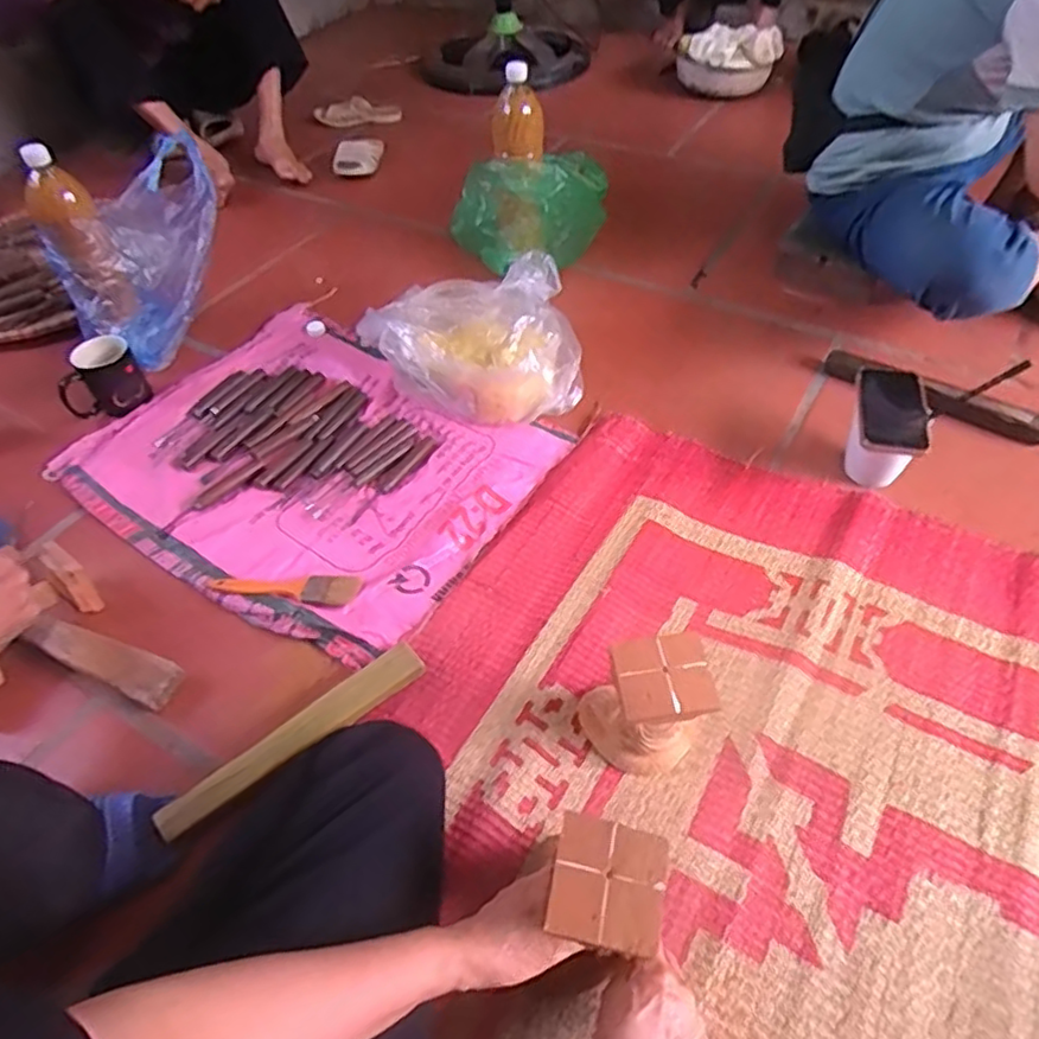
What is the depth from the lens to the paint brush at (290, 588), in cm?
84.3
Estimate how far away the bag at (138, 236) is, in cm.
109.9
